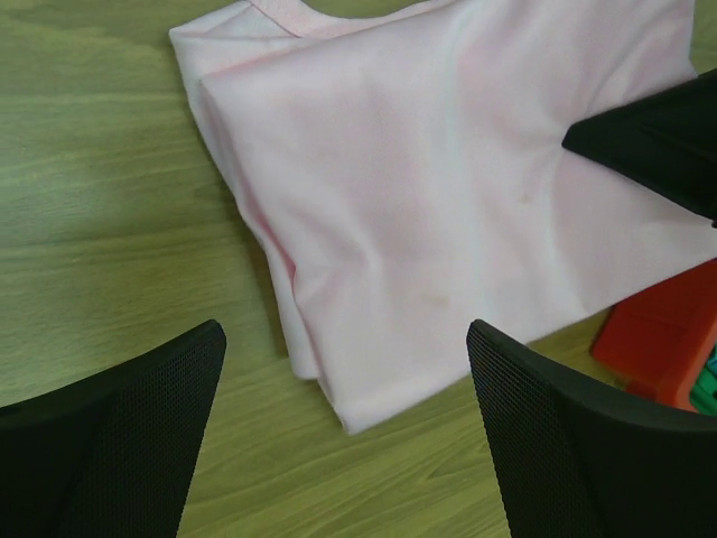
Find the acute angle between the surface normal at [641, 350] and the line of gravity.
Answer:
79 degrees
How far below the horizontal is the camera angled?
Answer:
61 degrees
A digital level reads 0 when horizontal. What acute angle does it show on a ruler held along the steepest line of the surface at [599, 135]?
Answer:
74 degrees
